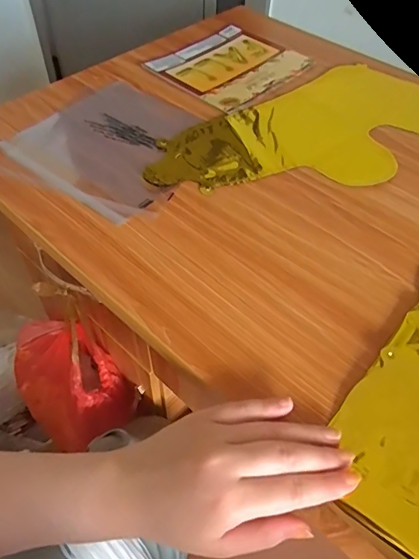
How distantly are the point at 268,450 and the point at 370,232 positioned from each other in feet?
0.819

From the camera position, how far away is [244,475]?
0.891 feet

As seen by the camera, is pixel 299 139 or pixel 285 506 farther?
pixel 299 139

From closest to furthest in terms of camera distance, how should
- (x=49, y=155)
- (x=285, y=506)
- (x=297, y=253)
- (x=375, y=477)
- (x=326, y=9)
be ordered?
1. (x=285, y=506)
2. (x=375, y=477)
3. (x=297, y=253)
4. (x=49, y=155)
5. (x=326, y=9)

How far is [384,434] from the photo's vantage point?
309 millimetres

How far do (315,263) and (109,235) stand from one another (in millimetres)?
195

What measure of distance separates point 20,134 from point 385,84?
1.557ft

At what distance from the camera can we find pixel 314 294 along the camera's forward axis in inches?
15.37

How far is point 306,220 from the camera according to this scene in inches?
17.48

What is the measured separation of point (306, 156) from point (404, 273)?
187 mm

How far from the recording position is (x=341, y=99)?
0.583 meters

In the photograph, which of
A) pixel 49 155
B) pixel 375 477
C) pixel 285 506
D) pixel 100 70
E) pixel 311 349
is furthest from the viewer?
pixel 100 70

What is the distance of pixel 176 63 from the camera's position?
2.037ft

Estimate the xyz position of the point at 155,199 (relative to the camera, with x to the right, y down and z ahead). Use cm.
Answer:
(-5.6, -8.2, 45.8)

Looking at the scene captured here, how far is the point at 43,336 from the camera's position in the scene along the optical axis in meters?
0.628

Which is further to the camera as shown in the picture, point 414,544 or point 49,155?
point 49,155

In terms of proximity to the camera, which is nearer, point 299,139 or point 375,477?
point 375,477

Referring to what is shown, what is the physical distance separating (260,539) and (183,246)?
0.795 ft

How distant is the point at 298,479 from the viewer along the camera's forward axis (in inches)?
10.76

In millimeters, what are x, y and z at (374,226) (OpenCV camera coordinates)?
(164, -53, 442)

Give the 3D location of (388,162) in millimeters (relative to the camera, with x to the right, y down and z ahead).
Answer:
(202, -132, 503)

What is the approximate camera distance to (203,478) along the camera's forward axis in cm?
26.9

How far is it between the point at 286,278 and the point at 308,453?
0.161 m
